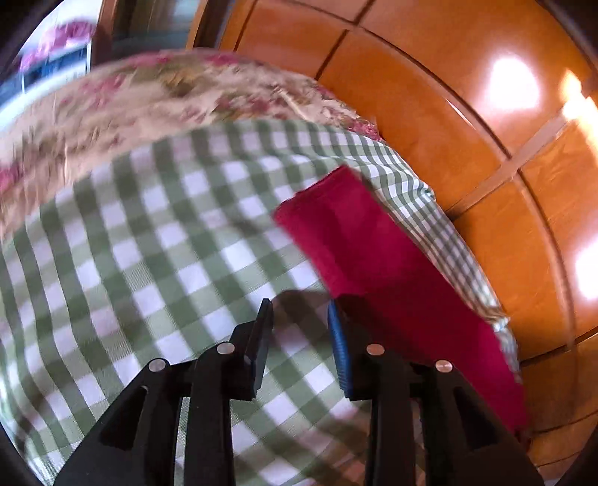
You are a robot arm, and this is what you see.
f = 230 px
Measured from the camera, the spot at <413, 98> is 0.311 meters away.
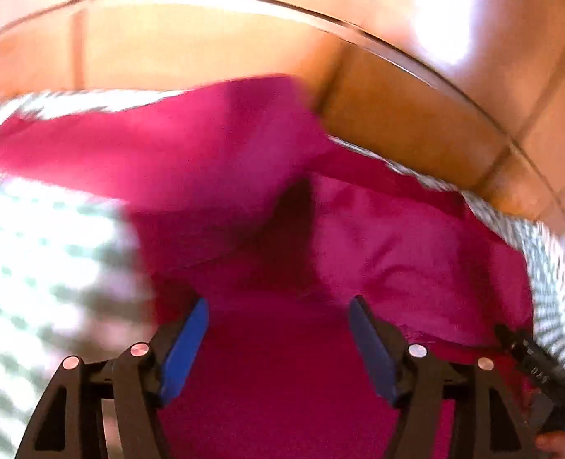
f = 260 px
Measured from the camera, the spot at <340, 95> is 0.314 meters away.
